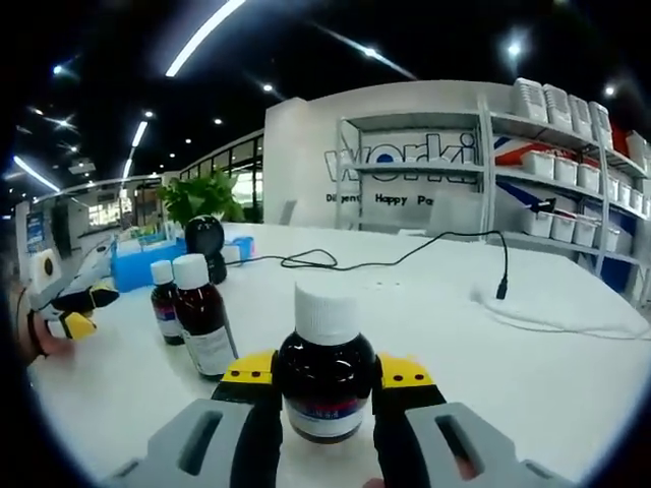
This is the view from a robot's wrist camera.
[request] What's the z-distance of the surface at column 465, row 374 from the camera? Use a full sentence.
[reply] The camera's distance to the surface at column 465, row 374 comes out to 15.6 cm.
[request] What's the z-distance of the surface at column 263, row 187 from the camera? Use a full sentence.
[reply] The camera's distance to the surface at column 263, row 187 comes out to 332.9 cm.
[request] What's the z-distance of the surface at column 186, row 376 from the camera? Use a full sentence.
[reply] The camera's distance to the surface at column 186, row 376 comes out to 15.1 cm.
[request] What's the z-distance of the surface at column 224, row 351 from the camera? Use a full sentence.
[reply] The camera's distance to the surface at column 224, row 351 comes out to 15.5 cm.
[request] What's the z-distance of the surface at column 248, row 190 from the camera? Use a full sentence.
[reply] The camera's distance to the surface at column 248, row 190 comes out to 425.6 cm.
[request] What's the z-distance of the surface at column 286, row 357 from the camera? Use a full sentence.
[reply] The camera's distance to the surface at column 286, row 357 comes out to 8.4 cm.
